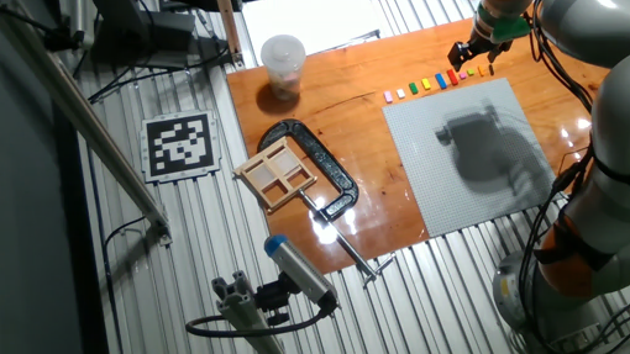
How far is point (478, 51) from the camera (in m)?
1.249
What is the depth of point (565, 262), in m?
0.939
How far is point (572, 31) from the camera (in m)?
0.841
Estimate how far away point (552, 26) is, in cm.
87.8
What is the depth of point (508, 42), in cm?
126.9
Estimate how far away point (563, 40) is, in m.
0.861
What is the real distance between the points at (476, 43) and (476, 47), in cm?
2.0
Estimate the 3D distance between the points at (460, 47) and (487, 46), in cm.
6.0
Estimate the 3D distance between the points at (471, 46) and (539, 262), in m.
0.495
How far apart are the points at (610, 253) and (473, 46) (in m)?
0.537
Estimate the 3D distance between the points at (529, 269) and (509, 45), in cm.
52.0
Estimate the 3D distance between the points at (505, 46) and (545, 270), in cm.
55.2
